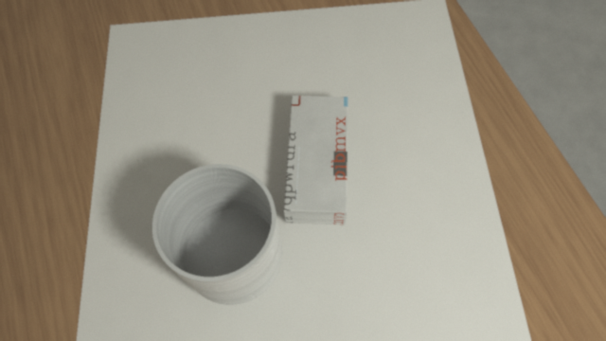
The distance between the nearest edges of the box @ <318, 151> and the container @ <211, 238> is 0.9 centimeters.
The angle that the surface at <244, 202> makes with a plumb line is 1 deg.
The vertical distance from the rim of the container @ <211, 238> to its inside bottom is 7.0 centimeters.
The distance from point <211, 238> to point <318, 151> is 10.3 centimeters.
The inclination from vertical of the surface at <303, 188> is 90 deg.
